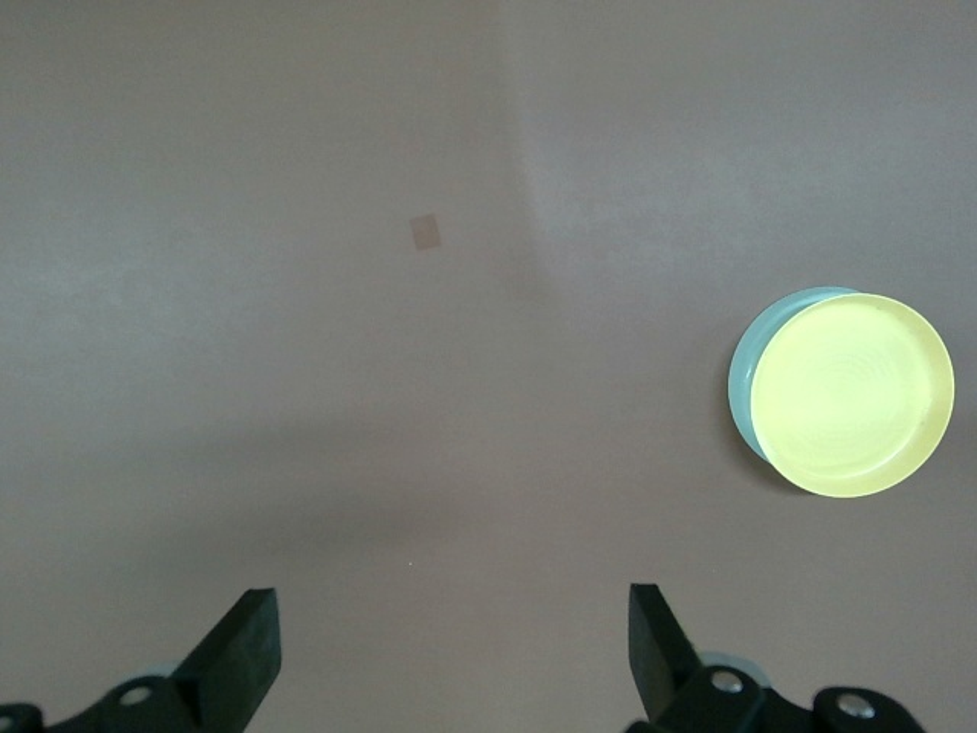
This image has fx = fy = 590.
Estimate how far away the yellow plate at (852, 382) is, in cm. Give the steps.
Real size: about 17.6 cm
Edge pixels: (822, 303), (883, 487)
Apparent size = sqrt((883 - 822)^2 + (487 - 303)^2) = 194 px
Distance from the camera = focal length * real size / apparent size = 590 * 17.6 / 194 = 53.5 cm
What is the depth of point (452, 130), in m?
0.54
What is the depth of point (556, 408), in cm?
56.6
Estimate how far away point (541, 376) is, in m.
0.56
